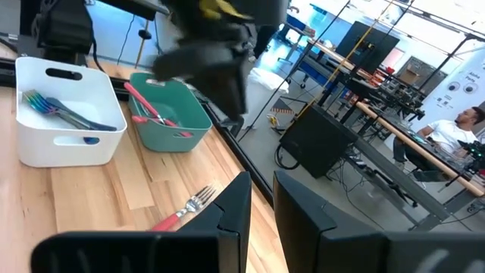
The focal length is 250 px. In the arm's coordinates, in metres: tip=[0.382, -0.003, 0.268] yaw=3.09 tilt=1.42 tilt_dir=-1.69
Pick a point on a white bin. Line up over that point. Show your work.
White bin: pixel (30, 140)
Going straight down, the gripper lands: below the picture
Offset right in the picture ≈ -0.218 m
Offset up in the picture ≈ 0.191 m
Picture right, in the arm's axes = (cos(yaw), sin(yaw)) = (cos(3.09), sin(3.09)) = (-0.999, 0.052)
Picture up, in the arm's axes = (-sin(yaw), cos(yaw)) = (-0.052, -0.999)
Move = offset right × picture right + offset up × picture up = -0.218 × (-0.999, 0.052) + 0.191 × (-0.052, -0.999) = (0.208, -0.202) m
Target = tip + move = (0.382, -0.003) + (0.208, -0.202) = (0.590, -0.205) m
Length of the move = √(0.208² + (-0.202)²) = 0.290 m
Lined up to begin with (within 0.02 m)? 0.290 ≥ 0.02, so no
